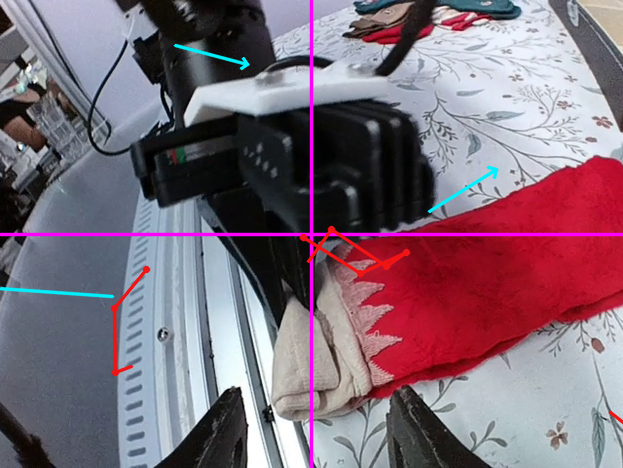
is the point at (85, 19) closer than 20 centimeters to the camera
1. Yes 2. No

2

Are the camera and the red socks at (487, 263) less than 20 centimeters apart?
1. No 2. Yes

2

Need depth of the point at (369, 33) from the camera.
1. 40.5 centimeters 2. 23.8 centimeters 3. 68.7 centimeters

1

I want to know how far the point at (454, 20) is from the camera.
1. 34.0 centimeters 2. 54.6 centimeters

1

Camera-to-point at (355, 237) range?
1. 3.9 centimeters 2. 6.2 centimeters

2

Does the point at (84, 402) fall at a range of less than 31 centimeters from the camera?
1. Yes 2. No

1

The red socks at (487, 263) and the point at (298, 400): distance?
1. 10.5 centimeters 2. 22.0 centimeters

1

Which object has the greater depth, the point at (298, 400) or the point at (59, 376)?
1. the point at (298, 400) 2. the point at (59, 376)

2

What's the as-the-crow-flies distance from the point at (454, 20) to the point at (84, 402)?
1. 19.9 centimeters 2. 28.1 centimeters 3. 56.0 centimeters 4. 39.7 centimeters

3

